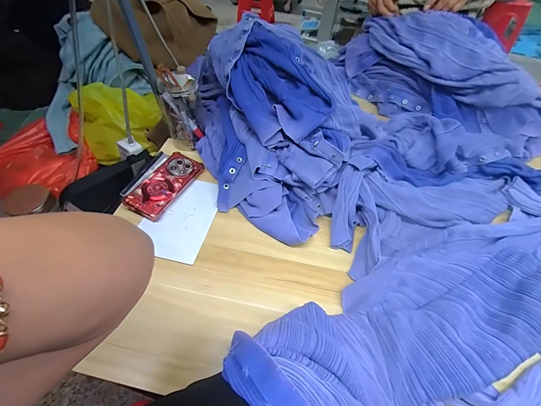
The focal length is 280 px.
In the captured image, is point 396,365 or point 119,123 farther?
point 119,123

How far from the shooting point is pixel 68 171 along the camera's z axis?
72.7 centimetres

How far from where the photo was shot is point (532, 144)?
0.663 metres

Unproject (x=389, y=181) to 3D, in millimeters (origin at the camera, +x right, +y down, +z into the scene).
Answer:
(248, -45, 577)

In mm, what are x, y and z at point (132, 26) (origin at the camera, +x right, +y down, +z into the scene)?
(-240, -307, 485)

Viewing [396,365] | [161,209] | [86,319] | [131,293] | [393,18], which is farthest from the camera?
[393,18]

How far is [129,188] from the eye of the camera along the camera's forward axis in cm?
55.9

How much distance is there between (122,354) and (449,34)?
3.185 feet

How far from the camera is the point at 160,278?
1.402ft

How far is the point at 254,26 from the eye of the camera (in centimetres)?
67.4

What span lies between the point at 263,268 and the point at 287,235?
74 mm

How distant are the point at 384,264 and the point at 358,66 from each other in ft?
2.122

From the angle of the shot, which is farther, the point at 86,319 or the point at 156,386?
the point at 156,386

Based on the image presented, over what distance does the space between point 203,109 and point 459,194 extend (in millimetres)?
607

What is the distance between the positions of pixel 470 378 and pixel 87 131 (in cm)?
95.5

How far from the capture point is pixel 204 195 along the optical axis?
563 millimetres

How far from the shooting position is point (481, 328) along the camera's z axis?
393 mm

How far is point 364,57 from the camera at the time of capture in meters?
0.824

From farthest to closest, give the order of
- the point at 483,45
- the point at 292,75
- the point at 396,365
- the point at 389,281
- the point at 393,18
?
the point at 393,18, the point at 483,45, the point at 292,75, the point at 389,281, the point at 396,365

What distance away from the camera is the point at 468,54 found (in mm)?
680

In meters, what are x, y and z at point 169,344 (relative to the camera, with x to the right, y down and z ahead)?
(-0.145, 0.203, 0.398)

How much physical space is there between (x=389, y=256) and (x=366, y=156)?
0.205 m
